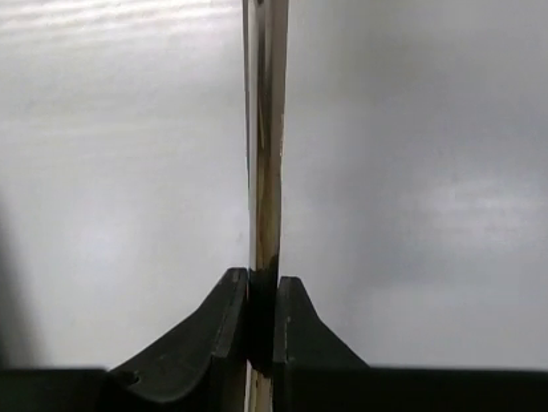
Query: what depth is the point at (100,205) at
Result: About 0.217 meters
Query: The point at (201,363) and the point at (124,247): which one is nearer to the camera?
Result: The point at (201,363)
Query: Estimate the camera's range to the point at (37,299).
Result: About 0.236 meters
Query: Calculate the distance from the point at (37,299) to the point at (547,109).
Result: About 0.230 meters
Query: Find the real distance, not the image one, between the point at (105,113) and the point at (201,363).
Result: About 0.143 meters
Query: how far between the point at (124,247) and the point at (321,299)
Result: About 0.090 meters
Query: Say the depth of the point at (105,113).
Result: About 0.202 meters
Query: The point at (321,299) or the point at (547,109), which one's closer?
Result: The point at (547,109)
